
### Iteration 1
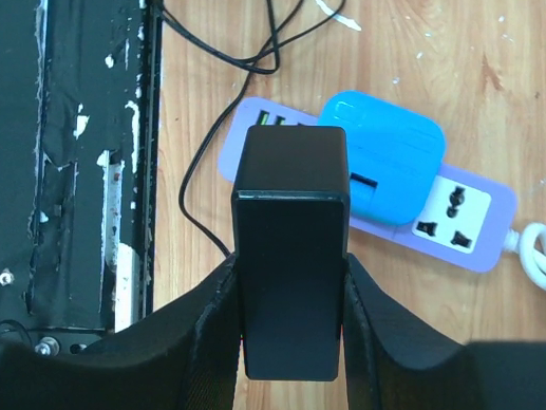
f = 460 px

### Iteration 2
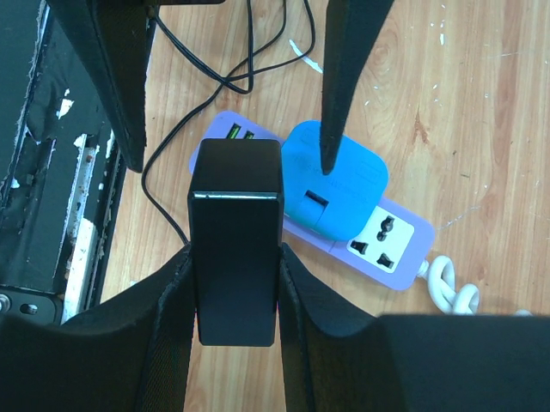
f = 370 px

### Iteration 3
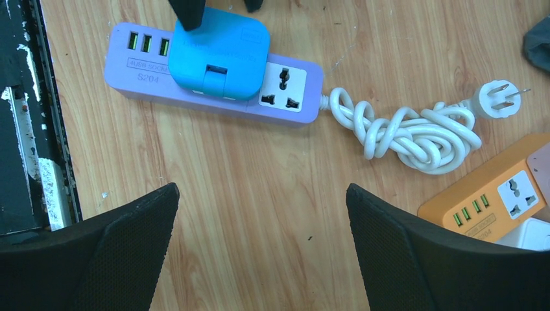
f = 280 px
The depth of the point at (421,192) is 10.4 inches.
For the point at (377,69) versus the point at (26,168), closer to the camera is the point at (26,168).
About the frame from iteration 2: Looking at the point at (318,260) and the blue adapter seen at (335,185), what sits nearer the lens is the blue adapter seen at (335,185).
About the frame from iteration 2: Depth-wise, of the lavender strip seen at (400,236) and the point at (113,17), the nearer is the point at (113,17).
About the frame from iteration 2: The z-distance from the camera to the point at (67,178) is 9.6 inches.
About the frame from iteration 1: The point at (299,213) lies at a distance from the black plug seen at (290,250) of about 0.4 inches.
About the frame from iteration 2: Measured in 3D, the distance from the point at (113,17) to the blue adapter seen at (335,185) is 5.5 inches.
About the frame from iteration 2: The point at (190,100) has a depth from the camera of 10.2 inches.
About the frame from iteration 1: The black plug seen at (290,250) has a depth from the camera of 4.6 inches.
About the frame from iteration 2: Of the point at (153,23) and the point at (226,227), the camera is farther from the point at (153,23).
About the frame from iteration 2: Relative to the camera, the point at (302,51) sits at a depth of 10.7 inches.
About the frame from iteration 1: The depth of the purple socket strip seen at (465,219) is 9.1 inches.
